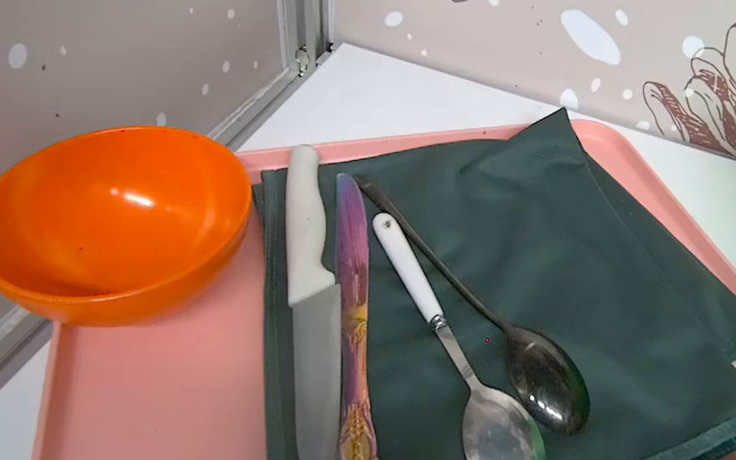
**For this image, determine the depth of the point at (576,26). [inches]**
18.5 inches.

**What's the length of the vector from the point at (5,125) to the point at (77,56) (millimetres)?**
55 millimetres.

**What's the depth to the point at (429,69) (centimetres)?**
50.0 centimetres.

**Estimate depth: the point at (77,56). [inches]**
14.6 inches.

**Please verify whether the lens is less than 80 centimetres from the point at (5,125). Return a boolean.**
True

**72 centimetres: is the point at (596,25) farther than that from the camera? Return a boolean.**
False

